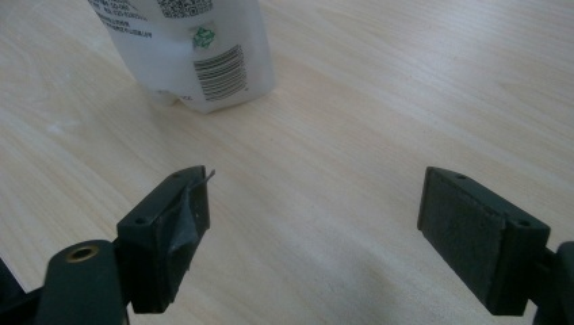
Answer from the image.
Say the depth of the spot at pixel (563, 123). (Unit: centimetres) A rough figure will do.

approx. 16 cm

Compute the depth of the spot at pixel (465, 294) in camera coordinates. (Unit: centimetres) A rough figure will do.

approx. 11 cm

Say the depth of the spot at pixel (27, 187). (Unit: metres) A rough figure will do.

approx. 0.15 m

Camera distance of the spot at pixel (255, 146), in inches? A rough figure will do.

approx. 6 in

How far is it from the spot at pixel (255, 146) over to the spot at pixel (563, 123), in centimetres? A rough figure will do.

approx. 17 cm

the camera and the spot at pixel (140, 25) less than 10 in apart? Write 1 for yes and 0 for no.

1

